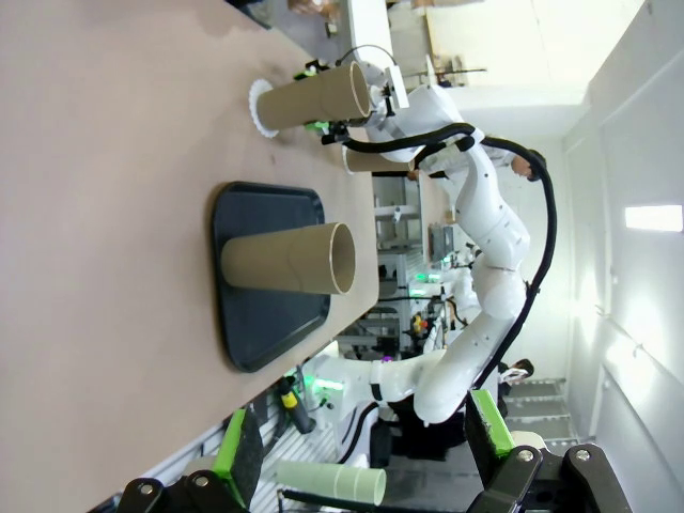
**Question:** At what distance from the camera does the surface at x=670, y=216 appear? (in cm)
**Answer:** Roughly 223.4 centimeters from the viewpoint.

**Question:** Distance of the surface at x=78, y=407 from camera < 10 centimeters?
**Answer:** No.

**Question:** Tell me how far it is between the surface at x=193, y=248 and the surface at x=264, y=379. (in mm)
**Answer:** Estimated: 250 millimeters.

